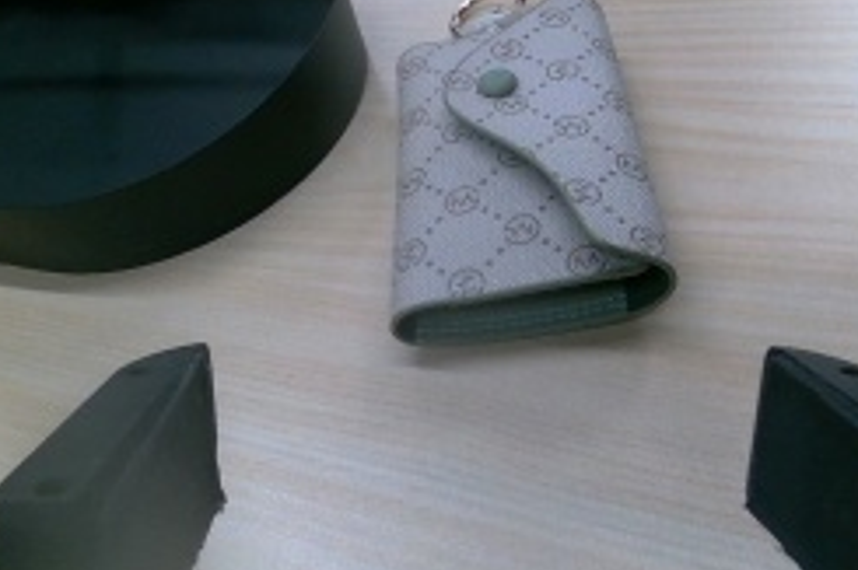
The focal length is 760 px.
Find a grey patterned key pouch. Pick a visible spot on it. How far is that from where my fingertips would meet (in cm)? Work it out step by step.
Where the fingertips would meet: pixel (475, 386), depth ≈ 11.2 cm
Grey patterned key pouch: pixel (527, 253), depth ≈ 17.2 cm
Ahead = object depth - fingertip depth = 17.2 - 11.2 = 6.0 cm
Right of the fingertips ≈ 1.6 cm
Down from the fingertips ≈ -2.7 cm
Total distance = √(ahead² + right² + down²) = √(6.0² + 1.6² + (-2.7)²) = 6.8 cm
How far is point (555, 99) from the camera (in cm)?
19.1
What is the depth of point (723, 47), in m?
0.227
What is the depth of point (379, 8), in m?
0.284
